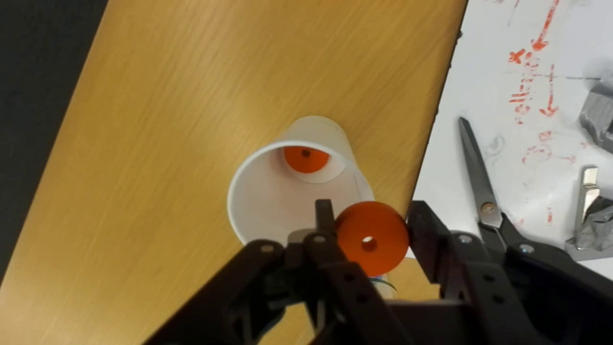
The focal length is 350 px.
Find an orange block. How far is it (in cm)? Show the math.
Position in the image: (383, 258)
Edges: (345, 208), (399, 262)
Size in pixels = sqrt((399 - 345)^2 + (262 - 208)^2) = 76 px
Physical size ≈ 3.6 cm
Distance = focal length * physical size / size in pixels = 350 * 3.6 / 76 = 16.6 cm
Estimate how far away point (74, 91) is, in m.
0.306
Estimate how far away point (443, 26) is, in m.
0.251
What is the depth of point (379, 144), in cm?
29.4
